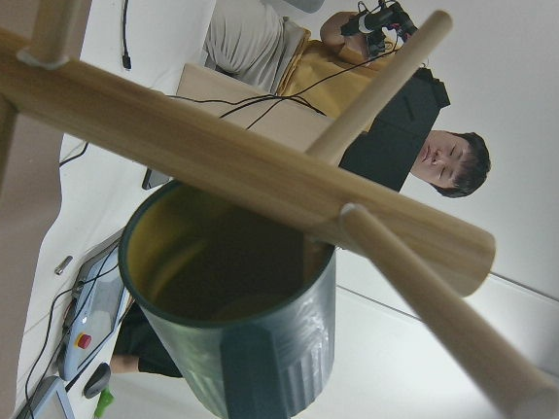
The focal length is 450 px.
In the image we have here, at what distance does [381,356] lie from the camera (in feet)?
8.856

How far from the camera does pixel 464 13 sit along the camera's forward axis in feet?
6.733

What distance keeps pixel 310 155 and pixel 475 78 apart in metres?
2.274

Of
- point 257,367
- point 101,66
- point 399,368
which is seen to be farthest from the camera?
point 399,368

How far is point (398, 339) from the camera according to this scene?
2.652 metres

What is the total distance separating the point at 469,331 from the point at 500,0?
2359 mm

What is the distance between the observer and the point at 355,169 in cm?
101.9

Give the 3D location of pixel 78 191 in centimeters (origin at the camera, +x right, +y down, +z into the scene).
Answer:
(-32.7, -3.0, 74.3)

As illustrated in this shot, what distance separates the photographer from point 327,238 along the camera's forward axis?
0.142 m

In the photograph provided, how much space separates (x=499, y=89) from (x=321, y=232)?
7.619ft

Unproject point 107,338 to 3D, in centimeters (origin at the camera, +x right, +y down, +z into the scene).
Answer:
(-42.7, 32.2, 112.4)

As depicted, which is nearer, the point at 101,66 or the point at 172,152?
the point at 172,152

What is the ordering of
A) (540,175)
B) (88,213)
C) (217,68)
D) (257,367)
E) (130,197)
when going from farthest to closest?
(540,175)
(217,68)
(130,197)
(88,213)
(257,367)

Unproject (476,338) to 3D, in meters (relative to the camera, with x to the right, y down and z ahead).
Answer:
(0.034, 0.023, 0.078)

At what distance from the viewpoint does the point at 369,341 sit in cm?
267.8

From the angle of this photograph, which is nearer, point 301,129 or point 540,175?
point 301,129

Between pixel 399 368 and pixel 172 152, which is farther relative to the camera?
pixel 399 368

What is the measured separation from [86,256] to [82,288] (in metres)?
0.062

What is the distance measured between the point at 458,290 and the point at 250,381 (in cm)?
6.9

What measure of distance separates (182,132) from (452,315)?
9.1cm

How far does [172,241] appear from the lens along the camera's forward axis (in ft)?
0.597

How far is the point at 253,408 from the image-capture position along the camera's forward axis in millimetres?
128

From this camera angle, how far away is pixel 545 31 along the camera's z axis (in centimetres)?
203.1
